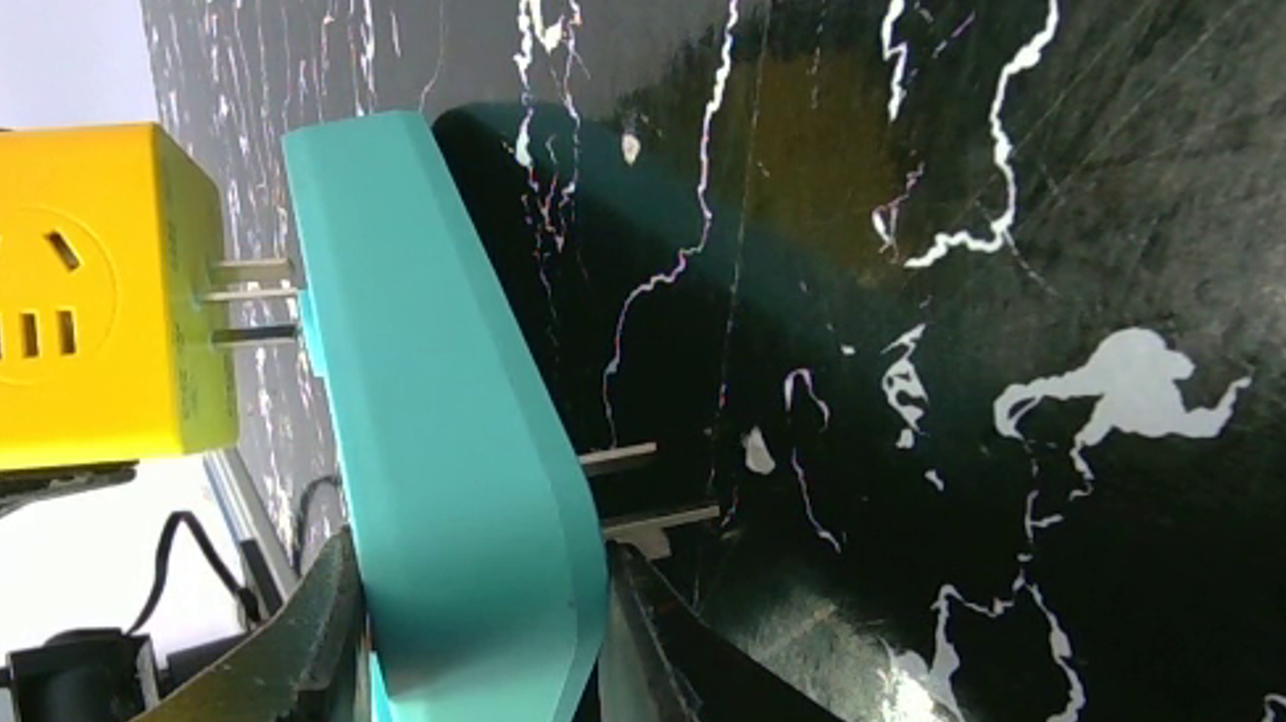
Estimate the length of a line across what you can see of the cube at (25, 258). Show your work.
Physical size ≈ 5.8 cm
Edge pixels: (15, 132), (43, 466)
Apparent size = √((43 − 15)² + (466 − 132)²) = 335 px
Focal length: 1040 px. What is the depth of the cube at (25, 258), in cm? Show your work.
Depth = focal length × physical size ÷ apparent size = 1040 × 5.8 ÷ 335 = 18.0 cm
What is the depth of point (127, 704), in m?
0.529
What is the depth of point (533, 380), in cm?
14.5
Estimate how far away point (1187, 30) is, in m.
0.077
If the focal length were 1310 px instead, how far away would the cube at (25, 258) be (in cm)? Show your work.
Depth = focal length × physical size ÷ apparent size = 1310 × 5.8 ÷ 335 = 22.7 cm
